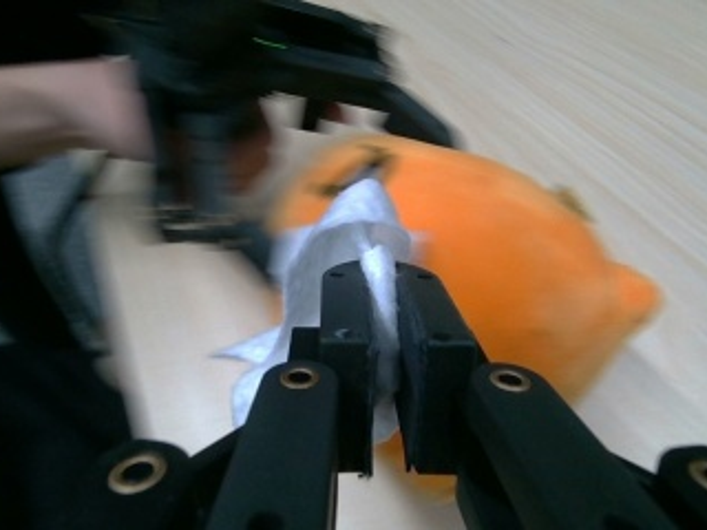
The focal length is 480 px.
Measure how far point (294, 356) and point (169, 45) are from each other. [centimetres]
14
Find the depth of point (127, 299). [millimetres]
280
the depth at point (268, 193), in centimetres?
32
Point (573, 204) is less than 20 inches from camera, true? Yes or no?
Yes.
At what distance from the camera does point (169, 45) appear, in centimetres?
17
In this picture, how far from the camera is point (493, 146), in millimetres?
316
